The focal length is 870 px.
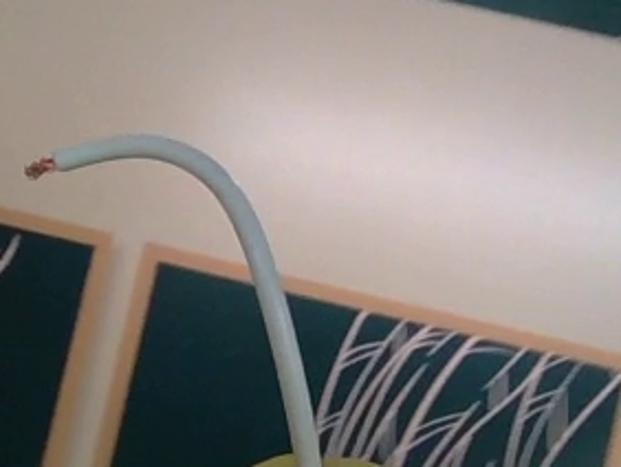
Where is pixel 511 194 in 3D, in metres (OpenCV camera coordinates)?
(0.128, -0.025, 0.556)

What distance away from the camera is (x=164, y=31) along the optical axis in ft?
1.826

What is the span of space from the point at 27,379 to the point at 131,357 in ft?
0.225

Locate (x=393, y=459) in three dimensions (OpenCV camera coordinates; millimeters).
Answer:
(52, 142, 559)

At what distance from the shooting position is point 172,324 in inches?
22.07

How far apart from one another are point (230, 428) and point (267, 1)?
27.5 centimetres

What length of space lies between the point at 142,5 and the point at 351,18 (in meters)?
0.136

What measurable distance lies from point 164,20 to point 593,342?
343 mm

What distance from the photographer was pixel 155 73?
55.7 cm

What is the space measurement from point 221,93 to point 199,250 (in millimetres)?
101

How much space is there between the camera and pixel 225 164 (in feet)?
1.831

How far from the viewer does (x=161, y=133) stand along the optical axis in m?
0.557

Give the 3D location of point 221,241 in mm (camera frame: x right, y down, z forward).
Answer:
(-57, 4, 560)

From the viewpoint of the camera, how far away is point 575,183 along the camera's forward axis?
1.821ft

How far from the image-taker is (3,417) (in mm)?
563

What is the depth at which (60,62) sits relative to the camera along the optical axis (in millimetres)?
558

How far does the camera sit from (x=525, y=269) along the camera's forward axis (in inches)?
21.91

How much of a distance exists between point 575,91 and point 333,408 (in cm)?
25.4
